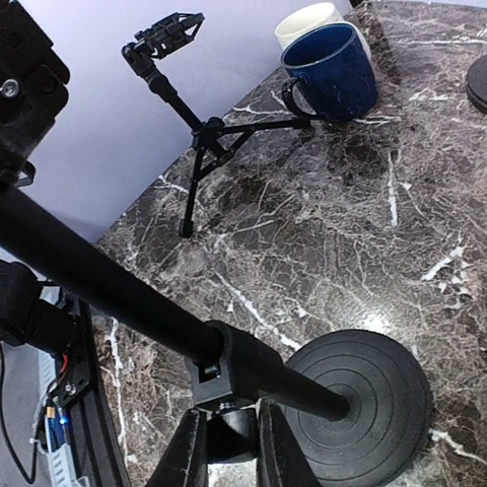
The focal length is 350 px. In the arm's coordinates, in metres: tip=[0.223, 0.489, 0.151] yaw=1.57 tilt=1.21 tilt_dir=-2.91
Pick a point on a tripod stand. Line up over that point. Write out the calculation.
Tripod stand: at (166, 36)
Spot straight below the gripper: (341, 447)
Error right in the image ≈ -0.063 m
Error up in the image ≈ 0.378 m
Image right, in the arm's axes = (cos(yaw), sin(yaw)) = (cos(1.57), sin(1.57)) = (0.001, 1.000)
Image up, in the arm's axes = (-sin(yaw), cos(yaw)) = (-1.000, 0.001)
Move = error right × image right + error up × image up = -0.063 × (0.001, 1.000) + 0.378 × (-1.000, 0.001) = (-0.378, -0.063) m
Goal = tip + move = (0.223, 0.489) + (-0.378, -0.063) = (-0.155, 0.426) m
Distance to move = √((-0.378)² + (-0.063)²) = 0.383 m
Already lined up (within 0.02 m)? 0.383 ≥ 0.02, so no
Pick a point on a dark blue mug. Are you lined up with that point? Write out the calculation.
Dark blue mug: at (327, 61)
Spot straight below the gripper: (341, 447)
Error right in the image ≈ 0.075 m, ignoring height (the point only appears left of the landing spot because of the viewpoint)
Error up in the image ≈ 0.301 m
Image right, in the arm's axes = (cos(yaw), sin(yaw)) = (cos(1.57), sin(1.57)) = (0.001, 1.000)
Image up, in the arm's axes = (-sin(yaw), cos(yaw)) = (-1.000, 0.001)
Move = error right × image right + error up × image up = 0.075 × (0.001, 1.000) + 0.301 × (-1.000, 0.001) = (-0.301, 0.075) m
Goal = tip + move = (0.223, 0.489) + (-0.301, 0.075) = (-0.078, 0.564) m
Distance to move = √((-0.301)² + 0.075²) = 0.310 m
Lined up (within 0.02 m)? 0.310 ≥ 0.02, so no
